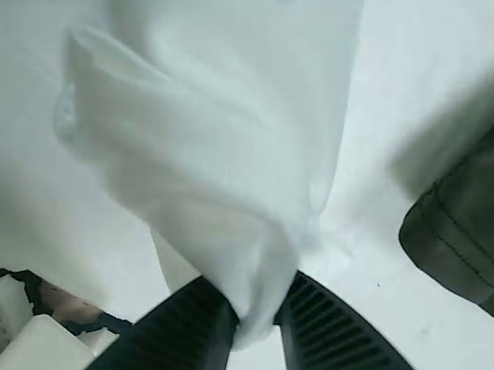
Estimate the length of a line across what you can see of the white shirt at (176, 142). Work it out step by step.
Real size ≈ 10.8 cm
Endpoints: (54, 122), (335, 168)
Apparent size = √((335 - 54)² + (168 - 122)²) = 285 px
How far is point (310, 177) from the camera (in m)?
0.147
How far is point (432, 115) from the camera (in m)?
0.140
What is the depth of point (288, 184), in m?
0.137
